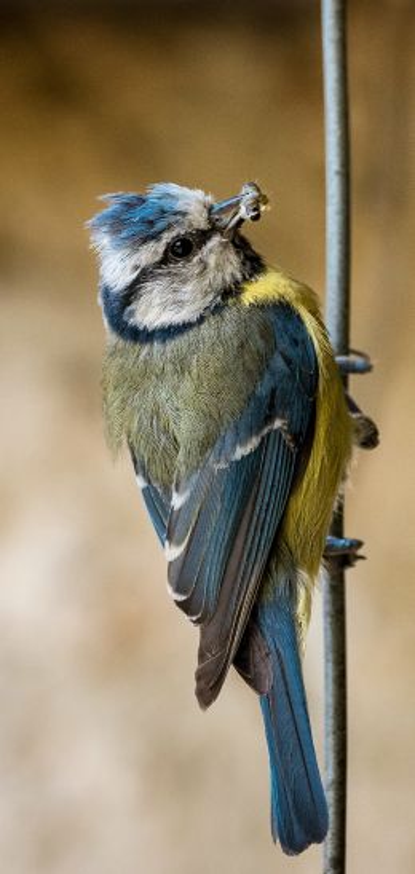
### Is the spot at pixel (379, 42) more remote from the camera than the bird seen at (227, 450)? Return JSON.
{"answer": true}

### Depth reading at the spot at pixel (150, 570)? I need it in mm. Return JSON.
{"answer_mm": 375}

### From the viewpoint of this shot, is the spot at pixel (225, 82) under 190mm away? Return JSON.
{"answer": false}

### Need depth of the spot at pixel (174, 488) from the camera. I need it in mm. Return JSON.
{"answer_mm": 288}

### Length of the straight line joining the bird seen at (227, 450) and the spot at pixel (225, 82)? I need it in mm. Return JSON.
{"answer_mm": 125}

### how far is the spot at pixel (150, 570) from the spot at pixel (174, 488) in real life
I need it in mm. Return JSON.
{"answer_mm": 89}

